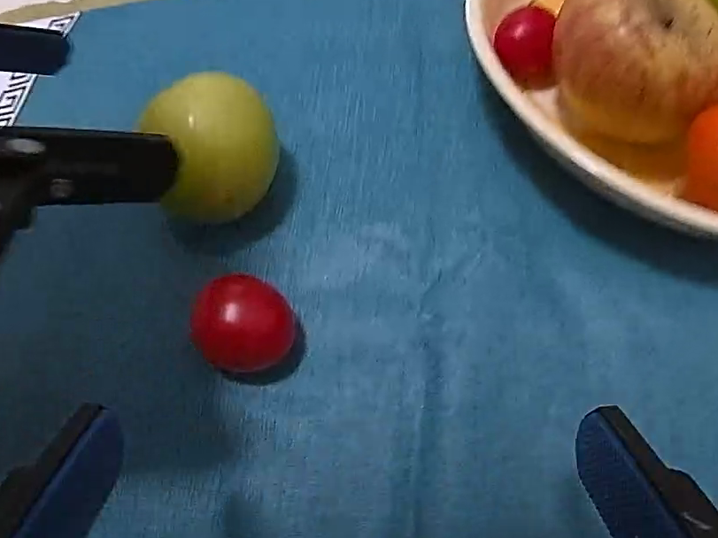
Q: Which way, right or left, would the small red tomato at <243, 323> travel in the picture if someone kicked it straight at the large blotchy apple at <642, 43>?
A: right
Q: Is there more horizontal room between the large blotchy apple at <642, 43> and the left edge of the photo than between it and the right edge?
A: yes
